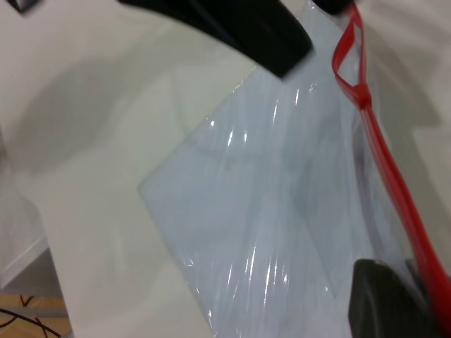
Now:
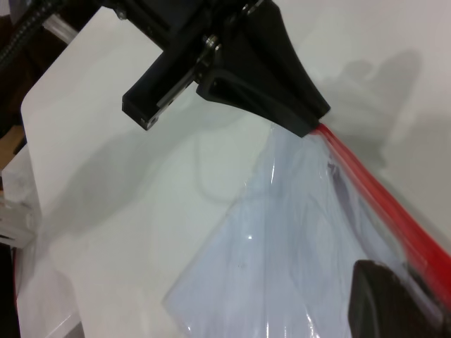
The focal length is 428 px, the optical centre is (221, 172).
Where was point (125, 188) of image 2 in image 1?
[95, 108]
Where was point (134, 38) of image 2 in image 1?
out of view
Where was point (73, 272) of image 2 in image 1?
[39, 198]
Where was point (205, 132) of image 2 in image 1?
[187, 47]
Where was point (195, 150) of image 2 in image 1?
[175, 68]
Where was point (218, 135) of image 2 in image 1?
[202, 51]
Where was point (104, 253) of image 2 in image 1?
[73, 179]
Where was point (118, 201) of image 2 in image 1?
[87, 122]
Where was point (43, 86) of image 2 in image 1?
out of view
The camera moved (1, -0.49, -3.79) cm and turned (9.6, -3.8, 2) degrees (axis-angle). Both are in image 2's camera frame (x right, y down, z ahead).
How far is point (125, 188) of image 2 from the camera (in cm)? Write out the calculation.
Same point in image 1: (95, 108)
Lens distortion: small
Corrected for the turn = (95, 108) rotated by (-9.6, 3.8, -2) degrees = (126, 184)
Parallax in y = 184 - 188 = -4 px, too small to triangulate
Depth ≈ 51.8 cm
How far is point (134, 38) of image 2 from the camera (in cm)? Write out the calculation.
Same point in image 1: out of view, so can't triangulate
Depth ≈ 64.4 cm
